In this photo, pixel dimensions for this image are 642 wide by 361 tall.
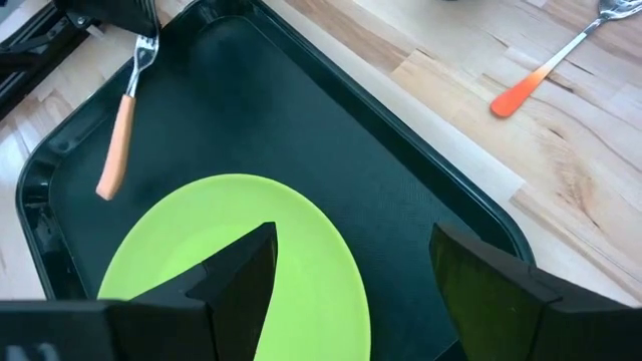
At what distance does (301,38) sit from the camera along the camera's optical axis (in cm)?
31.9

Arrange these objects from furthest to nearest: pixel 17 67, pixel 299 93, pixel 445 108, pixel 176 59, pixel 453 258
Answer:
pixel 17 67, pixel 176 59, pixel 299 93, pixel 445 108, pixel 453 258

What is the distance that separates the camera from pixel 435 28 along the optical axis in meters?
0.30

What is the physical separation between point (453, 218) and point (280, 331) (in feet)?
0.54

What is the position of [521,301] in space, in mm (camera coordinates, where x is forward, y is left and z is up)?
(64, -39, -24)

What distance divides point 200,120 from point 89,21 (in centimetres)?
22.9

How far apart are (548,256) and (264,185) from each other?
22.2 cm

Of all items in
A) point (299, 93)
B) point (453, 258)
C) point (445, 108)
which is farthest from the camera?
point (299, 93)

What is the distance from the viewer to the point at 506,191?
24.7cm

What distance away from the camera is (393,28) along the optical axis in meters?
0.32

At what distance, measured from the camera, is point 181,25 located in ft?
1.21

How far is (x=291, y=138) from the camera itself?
0.31 metres

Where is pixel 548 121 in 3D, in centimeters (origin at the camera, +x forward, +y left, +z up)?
(25.2, -17.4, 4.8)

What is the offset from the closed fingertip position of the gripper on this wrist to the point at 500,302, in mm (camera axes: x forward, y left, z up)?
(-39, -27, -8)

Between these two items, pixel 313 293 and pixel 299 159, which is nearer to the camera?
pixel 313 293

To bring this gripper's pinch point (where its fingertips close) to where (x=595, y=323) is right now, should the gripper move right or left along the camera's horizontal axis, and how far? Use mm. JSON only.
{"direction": "right", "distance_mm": 30}

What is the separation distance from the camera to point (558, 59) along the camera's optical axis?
0.26 metres

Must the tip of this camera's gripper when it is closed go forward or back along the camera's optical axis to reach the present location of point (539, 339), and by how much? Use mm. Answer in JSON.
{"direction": "back", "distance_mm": 49}

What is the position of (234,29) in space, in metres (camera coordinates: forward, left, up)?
(0.375, 0.106, 0.178)

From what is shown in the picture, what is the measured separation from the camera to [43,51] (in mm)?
427

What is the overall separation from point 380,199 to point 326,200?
0.154 feet

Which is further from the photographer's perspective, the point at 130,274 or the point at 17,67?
the point at 17,67

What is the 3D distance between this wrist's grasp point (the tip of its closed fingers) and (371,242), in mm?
158

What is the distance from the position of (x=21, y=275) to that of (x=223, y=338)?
17.25 inches

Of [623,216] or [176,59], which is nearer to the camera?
[623,216]

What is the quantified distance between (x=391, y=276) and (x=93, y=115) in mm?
379

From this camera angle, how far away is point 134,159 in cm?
35.7
